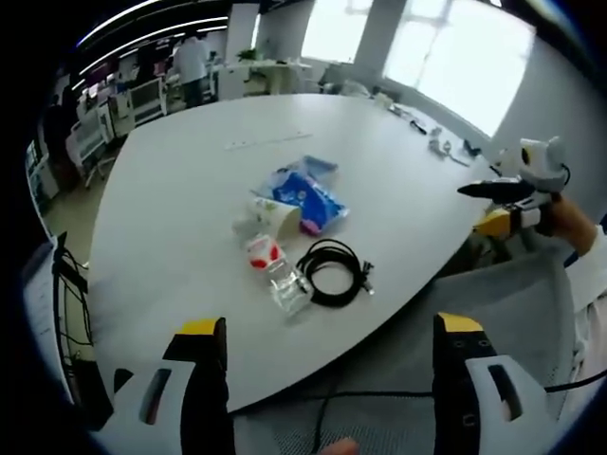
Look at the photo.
The depth at the spot at column 211, row 107 is 28.9 inches.
The estimated depth of the spot at column 192, row 175 from the camera is 16.4 inches.
Along the camera's viewing axis, the spot at column 230, row 294 is 10.9 inches out.
Comparing the spot at column 233, row 89 with the spot at column 222, row 322, the nearer to the camera is the spot at column 222, row 322.
Checking the spot at column 280, row 307 against the spot at column 298, row 216, the one with less depth is the spot at column 280, row 307.
